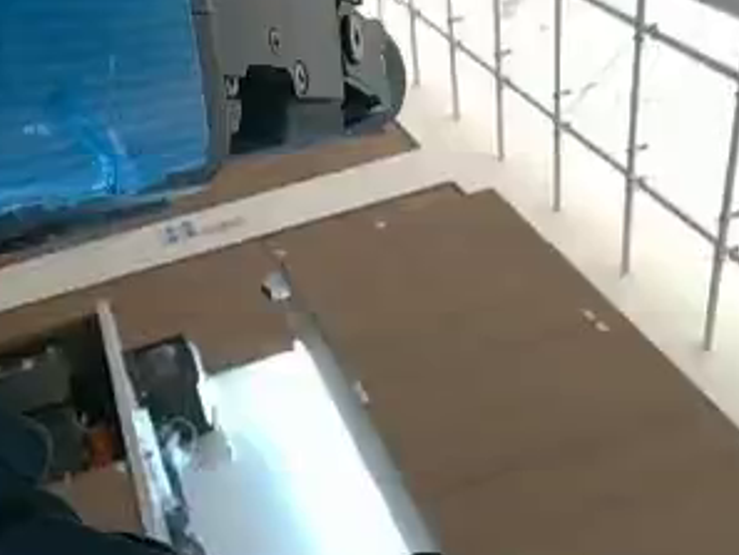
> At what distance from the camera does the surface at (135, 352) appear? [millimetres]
3180 millimetres.
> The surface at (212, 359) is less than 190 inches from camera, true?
Yes.
